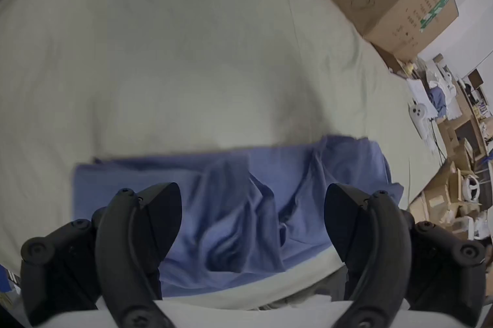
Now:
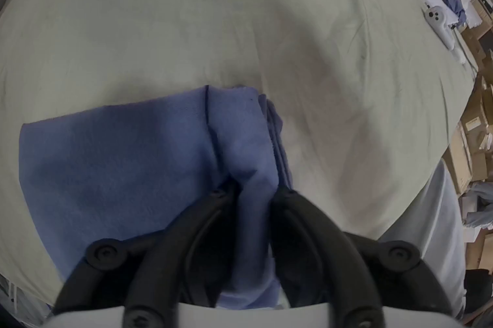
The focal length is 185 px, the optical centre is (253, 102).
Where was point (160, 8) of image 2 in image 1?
[250, 68]
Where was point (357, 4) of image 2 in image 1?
[364, 100]
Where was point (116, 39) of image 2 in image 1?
[216, 78]
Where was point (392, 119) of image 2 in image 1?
hidden
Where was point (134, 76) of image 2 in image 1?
[234, 115]
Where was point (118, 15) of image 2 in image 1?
[216, 56]
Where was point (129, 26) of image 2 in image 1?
[227, 72]
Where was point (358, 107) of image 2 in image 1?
hidden
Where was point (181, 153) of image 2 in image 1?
[276, 175]
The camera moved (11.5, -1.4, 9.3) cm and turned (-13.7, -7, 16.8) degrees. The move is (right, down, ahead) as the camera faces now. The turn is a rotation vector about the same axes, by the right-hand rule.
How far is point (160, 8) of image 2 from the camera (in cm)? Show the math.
Same point in image 1: (250, 68)
Lens distortion: too large to triangulate
Depth by eye ~ 18.6 cm
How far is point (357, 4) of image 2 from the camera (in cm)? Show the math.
Same point in image 1: (364, 100)
Lens distortion: too large to triangulate
Depth by eye ~ 25.0 cm
